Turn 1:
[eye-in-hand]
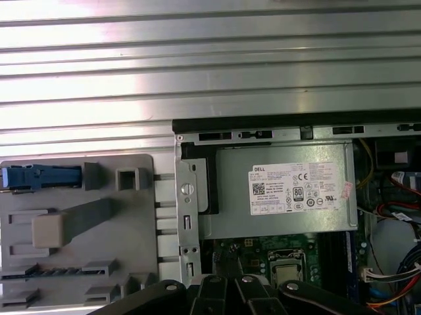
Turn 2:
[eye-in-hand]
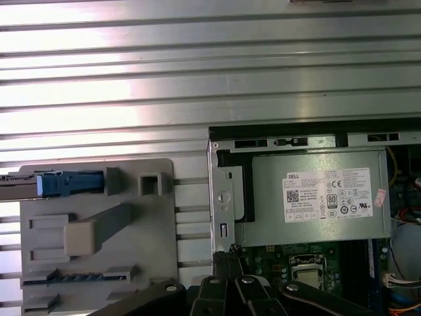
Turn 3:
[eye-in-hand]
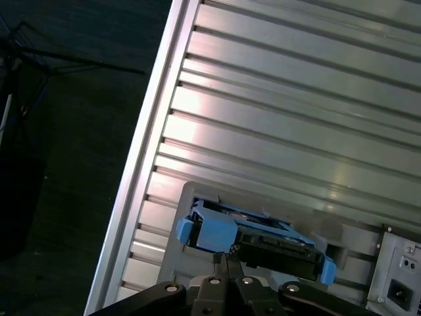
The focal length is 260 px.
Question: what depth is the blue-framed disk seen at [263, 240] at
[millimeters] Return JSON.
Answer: {"answer_mm": 193}

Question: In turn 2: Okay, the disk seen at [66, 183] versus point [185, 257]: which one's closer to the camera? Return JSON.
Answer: {"answer": "disk seen at [66, 183]"}

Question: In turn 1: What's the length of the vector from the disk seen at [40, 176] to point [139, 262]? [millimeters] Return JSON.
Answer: {"answer_mm": 187}

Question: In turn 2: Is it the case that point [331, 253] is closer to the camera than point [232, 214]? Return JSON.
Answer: {"answer": false}

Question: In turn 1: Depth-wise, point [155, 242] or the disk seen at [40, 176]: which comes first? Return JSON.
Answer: {"answer": "disk seen at [40, 176]"}

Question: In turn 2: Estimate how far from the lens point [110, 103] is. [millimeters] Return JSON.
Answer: {"answer_mm": 380}

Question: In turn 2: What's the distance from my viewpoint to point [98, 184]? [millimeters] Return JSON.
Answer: {"answer_mm": 323}

